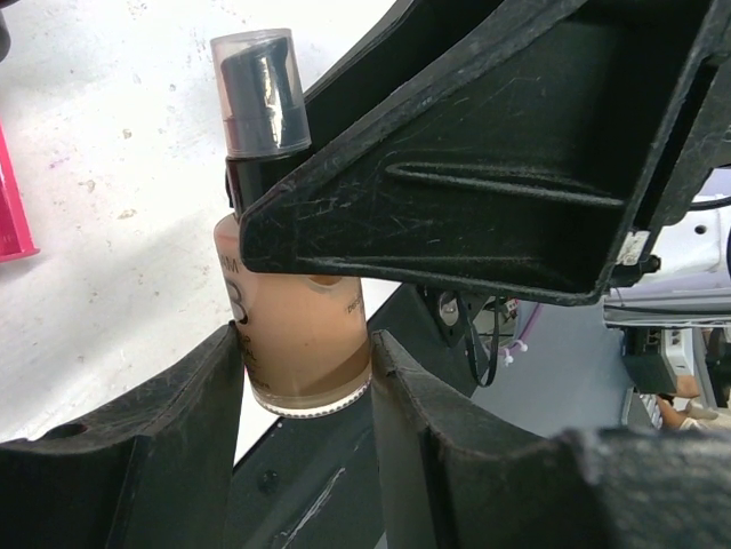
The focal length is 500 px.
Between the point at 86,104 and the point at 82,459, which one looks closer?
the point at 82,459

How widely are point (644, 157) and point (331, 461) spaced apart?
298 millimetres

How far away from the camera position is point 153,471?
0.203 feet

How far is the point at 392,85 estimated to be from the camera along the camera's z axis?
0.440ft

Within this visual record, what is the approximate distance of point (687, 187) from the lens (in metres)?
0.117

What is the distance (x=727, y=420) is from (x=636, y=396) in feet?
3.362

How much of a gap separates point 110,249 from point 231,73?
0.577 feet

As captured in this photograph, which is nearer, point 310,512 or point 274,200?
point 274,200

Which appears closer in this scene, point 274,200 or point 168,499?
point 168,499

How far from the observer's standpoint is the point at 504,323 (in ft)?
1.740

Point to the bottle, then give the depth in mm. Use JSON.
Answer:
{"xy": [299, 332], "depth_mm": 123}

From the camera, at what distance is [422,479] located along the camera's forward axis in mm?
63

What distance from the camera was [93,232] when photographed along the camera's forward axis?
0.798 feet

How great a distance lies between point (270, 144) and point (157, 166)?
0.186m

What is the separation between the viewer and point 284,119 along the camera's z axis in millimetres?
115

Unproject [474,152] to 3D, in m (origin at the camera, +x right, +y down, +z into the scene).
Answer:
(0.023, -0.026, 0.106)

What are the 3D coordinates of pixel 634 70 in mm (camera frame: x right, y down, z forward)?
(52, -40, 101)

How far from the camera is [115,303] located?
0.248 m
